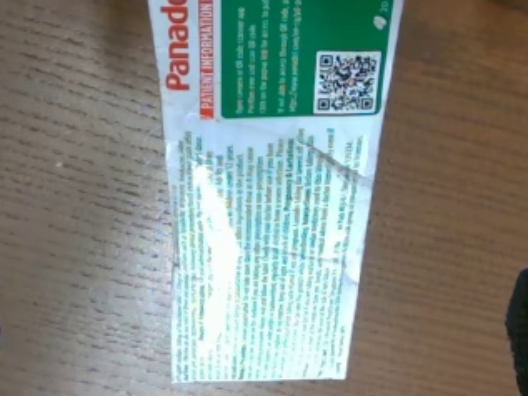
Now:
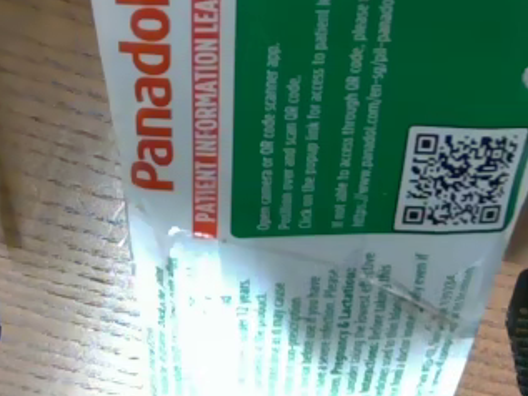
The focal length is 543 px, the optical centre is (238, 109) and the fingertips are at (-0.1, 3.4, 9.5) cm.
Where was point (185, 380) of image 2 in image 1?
[196, 217]
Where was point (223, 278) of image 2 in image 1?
[217, 144]
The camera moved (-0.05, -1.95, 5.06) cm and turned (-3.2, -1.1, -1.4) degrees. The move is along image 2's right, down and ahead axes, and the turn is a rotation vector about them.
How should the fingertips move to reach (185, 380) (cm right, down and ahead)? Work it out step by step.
Match in image 1: (196, 217)
Lens distortion: small
With the camera's turn undone = (196, 217) rotated by (3.2, 1.1, 1.4) degrees = (205, 185)
Parallax in y = 185 - 380 = -195 px
Pixels from centre = 185 - 109 = 76 px
Depth = (focal length × move down - pixels from centre × move ahead) / parallax = (543 × (-1.95) - 76 × 5.06) / (-195) = (-1058.85 - 384.56) / (-195) = -1443.41 / (-195) = 7.4 cm
Right of the camera = (x - centre x) × depth / focal length = (185 - 238) × 7.4 / 543 = -0.7 cm
Down from the camera = (y - centre y) × depth / focal length = (380 - 109) × 7.4 / 543 = 3.7 cm
Offset = (right, down, depth) - fingertips = (-0.7, 3.7, 7.4) - (-0.1, 3.4, 9.5) = (-0.6, 0.3, -2.1) cm
Between the fingers? yes
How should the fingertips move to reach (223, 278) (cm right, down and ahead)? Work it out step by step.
Match in image 1: (217, 144)
Lens distortion: small
With the camera's turn undone = (217, 144) rotated by (3.2, 1.1, 1.4) degrees = (227, 113)
Parallax in y = 113 - 278 = -165 px
Pixels from centre = 113 - 109 = 4 px
Depth = (focal length × move down - pixels from centre × move ahead) / parallax = (543 × (-1.95) - 4 × 5.06) / (-165) = (-1058.85 - 20.24) / (-165) = -1079.09 / (-165) = 6.5 cm
Right of the camera = (x - centre x) × depth / focal length = (223 - 238) × 6.5 / 543 = -0.2 cm
Down from the camera = (y - centre y) × depth / focal length = (278 - 109) × 6.5 / 543 = 2.0 cm
Offset = (right, down, depth) - fingertips = (-0.2, 2.0, 6.5) - (-0.1, 3.4, 9.5) = (-0.1, -1.4, -3.0) cm
Between the fingers? no
